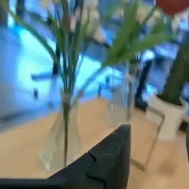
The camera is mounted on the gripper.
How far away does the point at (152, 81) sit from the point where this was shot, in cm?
241.9 centimetres.
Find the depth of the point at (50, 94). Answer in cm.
255.9 centimetres.
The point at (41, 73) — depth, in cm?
296.5 centimetres.
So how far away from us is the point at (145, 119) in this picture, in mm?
586 millimetres.
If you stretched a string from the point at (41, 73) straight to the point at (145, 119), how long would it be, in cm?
252.6 centimetres.
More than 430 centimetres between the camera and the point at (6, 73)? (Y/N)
N.
